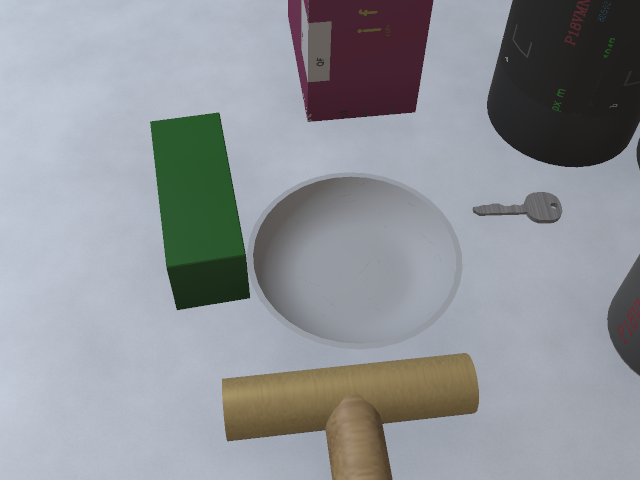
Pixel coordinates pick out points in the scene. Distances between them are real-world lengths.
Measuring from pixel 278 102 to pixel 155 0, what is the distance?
0.129 m

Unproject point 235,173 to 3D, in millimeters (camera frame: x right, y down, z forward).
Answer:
(-47, -37, 442)

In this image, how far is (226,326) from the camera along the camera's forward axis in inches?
15.12

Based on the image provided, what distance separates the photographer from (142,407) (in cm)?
35.8

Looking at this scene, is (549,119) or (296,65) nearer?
(549,119)

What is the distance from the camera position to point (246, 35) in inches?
20.16

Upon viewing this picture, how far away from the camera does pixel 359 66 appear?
17.18 inches

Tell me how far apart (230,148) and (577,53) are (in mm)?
194

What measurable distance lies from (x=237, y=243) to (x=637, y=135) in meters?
0.255

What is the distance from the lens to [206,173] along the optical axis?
39.2cm

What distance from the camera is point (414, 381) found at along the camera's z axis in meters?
0.340

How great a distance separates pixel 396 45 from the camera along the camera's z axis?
1.404 feet

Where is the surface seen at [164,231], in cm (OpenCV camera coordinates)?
(-7.3, -0.4, 37.0)

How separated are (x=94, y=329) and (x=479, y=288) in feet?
0.630

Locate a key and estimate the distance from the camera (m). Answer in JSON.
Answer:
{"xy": [530, 208], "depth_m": 0.427}

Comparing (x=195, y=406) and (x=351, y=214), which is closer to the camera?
(x=195, y=406)

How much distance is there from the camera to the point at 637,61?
1.273ft

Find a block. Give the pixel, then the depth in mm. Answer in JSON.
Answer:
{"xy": [198, 212], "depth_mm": 377}

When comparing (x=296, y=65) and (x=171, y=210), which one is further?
(x=296, y=65)
